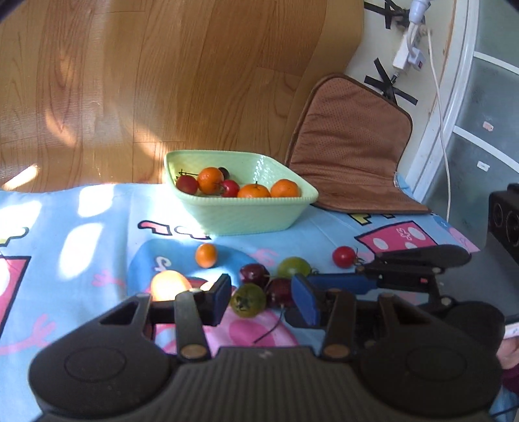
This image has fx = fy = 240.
(1) Which side, left or right, should the arm veer to deliberately nudge the plug?
Solution: right
(2) Assuming the dark cherry at (279, 289) and the plug were identical in real size, which would cover fewer pixels, the dark cherry at (279, 289) or the plug?
Solution: the plug
(3) If the photo were a map with north at the top, would the green tomato at (249, 300) be north of the plug?
Solution: no
(4) If this photo were rotated 90 degrees counterclockwise, would the plug end up nearer the bottom or top?
Solution: top
(5) To make the green tomato at (249, 300) as far from the camera as the plug, which way would the green tomato at (249, 300) need to move, away from the camera or toward the camera?
Solution: away from the camera
